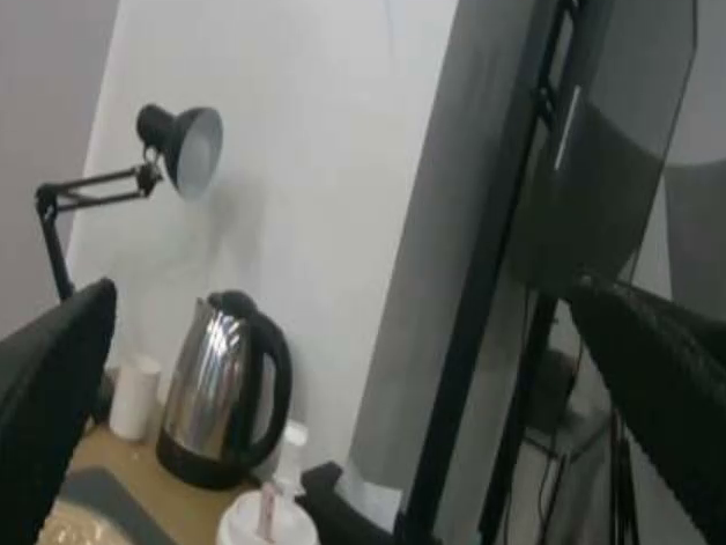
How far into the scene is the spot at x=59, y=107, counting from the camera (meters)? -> 1.245 meters
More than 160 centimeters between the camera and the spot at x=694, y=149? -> yes
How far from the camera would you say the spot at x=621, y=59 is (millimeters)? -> 846 millimeters
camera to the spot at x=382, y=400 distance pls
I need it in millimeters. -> 961 millimeters
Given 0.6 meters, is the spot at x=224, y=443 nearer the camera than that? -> no
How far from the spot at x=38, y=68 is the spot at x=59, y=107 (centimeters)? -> 7.9 centimeters
